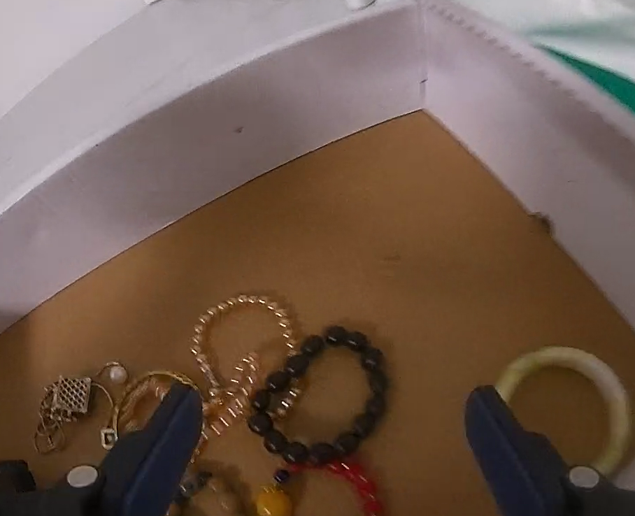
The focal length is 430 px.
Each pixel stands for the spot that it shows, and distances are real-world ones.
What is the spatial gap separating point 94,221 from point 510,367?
10.95 inches

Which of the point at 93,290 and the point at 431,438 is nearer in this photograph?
the point at 431,438

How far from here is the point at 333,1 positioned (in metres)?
0.507

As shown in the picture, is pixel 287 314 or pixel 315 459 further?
pixel 287 314

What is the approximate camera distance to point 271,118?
0.277 metres

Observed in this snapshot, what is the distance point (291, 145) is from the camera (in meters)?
0.301

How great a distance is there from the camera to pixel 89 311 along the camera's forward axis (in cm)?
28.0

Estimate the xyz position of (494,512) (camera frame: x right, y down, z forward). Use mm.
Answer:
(84, 121, 165)

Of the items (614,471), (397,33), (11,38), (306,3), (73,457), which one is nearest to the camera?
(614,471)

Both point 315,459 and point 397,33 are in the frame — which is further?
point 397,33

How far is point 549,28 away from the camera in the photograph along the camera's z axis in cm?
32.3

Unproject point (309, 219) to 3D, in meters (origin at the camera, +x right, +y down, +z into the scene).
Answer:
(-0.005, -0.026, 0.282)

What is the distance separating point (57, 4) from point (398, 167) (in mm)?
771

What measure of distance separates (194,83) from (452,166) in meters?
0.180

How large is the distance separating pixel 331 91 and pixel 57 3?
717mm

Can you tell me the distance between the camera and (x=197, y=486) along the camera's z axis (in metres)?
0.198

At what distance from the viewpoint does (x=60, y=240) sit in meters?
0.265

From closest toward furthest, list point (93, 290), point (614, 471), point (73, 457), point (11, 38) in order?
point (614, 471) < point (73, 457) < point (93, 290) < point (11, 38)

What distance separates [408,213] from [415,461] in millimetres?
152

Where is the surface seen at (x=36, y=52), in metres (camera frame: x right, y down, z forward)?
(-0.551, -0.404, 0.631)

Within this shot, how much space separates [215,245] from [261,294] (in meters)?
0.055

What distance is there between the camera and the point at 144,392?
0.237 m

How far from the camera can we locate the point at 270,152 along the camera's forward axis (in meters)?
0.299
